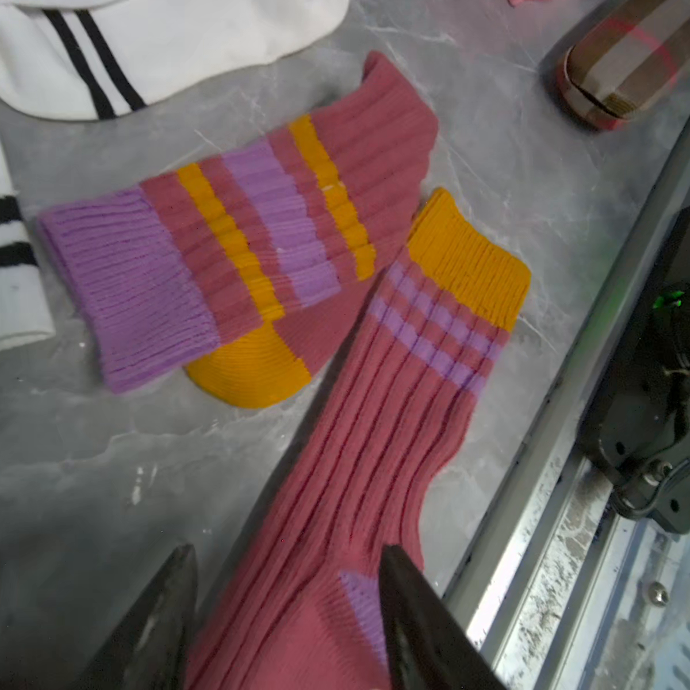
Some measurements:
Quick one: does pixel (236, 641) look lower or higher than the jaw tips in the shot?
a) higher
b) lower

b

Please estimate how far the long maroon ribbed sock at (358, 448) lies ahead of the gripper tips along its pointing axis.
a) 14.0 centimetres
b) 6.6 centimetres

b

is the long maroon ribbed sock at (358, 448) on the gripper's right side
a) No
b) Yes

b

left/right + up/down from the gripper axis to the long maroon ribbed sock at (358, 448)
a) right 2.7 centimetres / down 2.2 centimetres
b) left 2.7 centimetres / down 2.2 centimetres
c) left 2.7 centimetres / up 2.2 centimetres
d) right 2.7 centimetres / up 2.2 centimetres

a

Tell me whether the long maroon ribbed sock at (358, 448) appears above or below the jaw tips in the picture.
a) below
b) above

b

